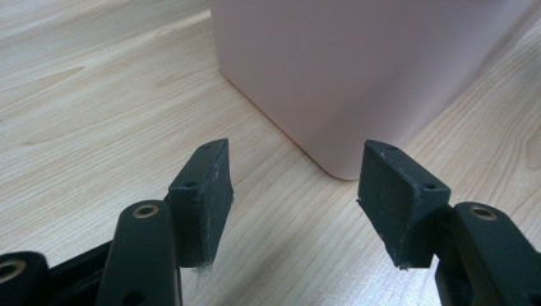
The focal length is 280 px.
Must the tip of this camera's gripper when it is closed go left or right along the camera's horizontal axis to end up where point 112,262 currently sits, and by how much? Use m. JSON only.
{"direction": "left", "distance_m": 0.041}

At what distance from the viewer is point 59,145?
175mm

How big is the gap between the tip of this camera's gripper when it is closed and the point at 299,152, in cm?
7.2

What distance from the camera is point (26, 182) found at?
0.160 meters

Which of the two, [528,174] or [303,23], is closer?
[303,23]

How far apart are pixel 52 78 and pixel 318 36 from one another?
20.7 centimetres

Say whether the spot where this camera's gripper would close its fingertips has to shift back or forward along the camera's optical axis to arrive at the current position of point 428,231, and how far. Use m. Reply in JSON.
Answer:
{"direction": "back", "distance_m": 0.037}

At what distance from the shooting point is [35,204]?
0.502ft

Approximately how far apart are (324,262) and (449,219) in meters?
0.086

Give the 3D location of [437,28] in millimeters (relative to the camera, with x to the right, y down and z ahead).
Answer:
(52, -39, 86)

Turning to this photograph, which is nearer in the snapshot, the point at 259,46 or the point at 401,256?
the point at 401,256

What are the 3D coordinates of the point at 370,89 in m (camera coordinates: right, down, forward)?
(0.042, -0.027, 0.115)

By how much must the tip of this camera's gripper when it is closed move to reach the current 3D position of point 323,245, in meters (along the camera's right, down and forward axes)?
(0.019, 0.043, 0.037)

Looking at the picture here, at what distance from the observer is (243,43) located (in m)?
0.168

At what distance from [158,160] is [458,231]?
6.27 inches

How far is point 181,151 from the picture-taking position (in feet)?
0.588

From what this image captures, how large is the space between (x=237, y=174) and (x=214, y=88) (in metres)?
0.078

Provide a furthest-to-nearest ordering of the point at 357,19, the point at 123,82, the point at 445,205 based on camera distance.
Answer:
the point at 123,82 > the point at 357,19 > the point at 445,205

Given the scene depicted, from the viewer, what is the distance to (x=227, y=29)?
174mm

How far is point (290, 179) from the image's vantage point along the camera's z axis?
173 mm

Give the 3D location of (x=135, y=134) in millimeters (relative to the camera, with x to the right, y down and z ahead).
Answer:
(-90, -13, 184)

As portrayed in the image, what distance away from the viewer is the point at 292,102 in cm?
16.1

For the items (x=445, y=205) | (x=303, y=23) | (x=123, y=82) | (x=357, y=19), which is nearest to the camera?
(x=445, y=205)

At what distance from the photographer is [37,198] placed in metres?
0.155

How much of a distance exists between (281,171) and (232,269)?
6.5cm

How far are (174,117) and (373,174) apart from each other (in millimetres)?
146

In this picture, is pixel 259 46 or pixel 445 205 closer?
pixel 445 205
